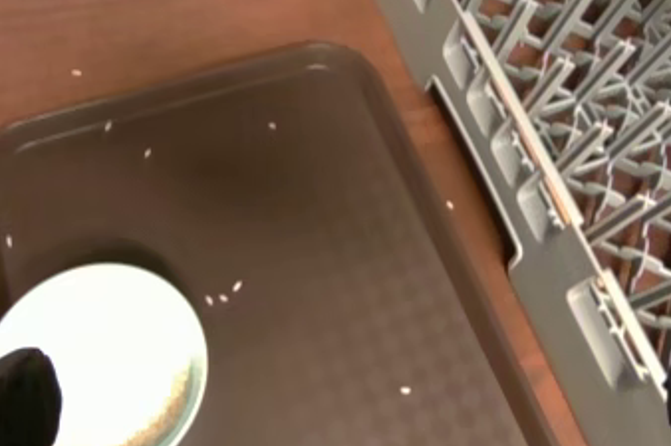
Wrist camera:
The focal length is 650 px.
gripper tip distance to the white bowl at pixel (104,316) ... 331 mm.
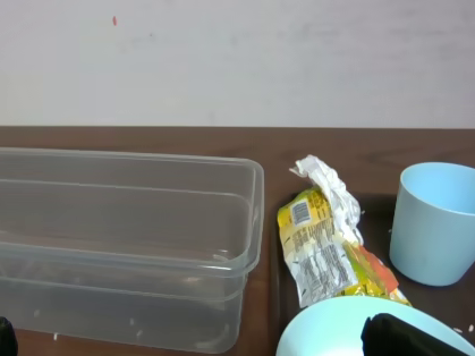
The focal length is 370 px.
gripper tip distance to the blue plate at pixel (322,330) ... 179 mm.
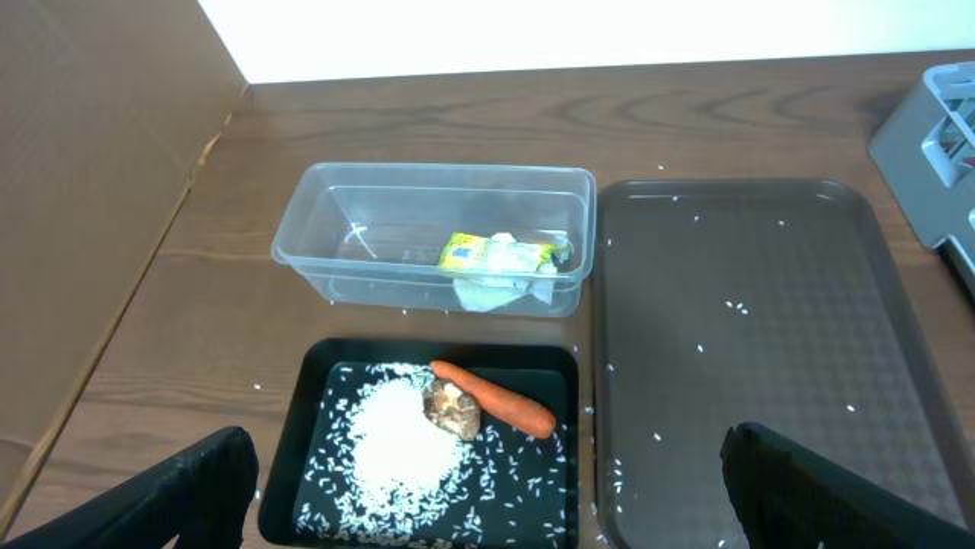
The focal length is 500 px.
gripper tip distance to the carrot at pixel (503,403) ... 372 mm.
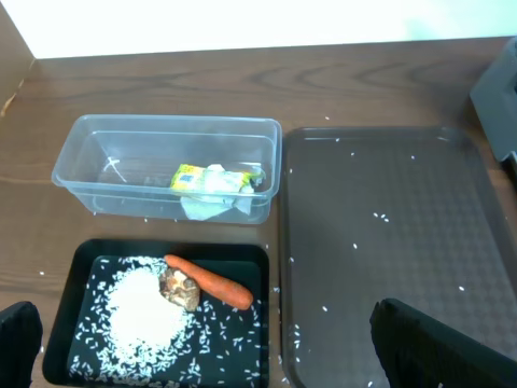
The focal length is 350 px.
gripper tip distance to the carrot at pixel (215,285) ... 372 mm.
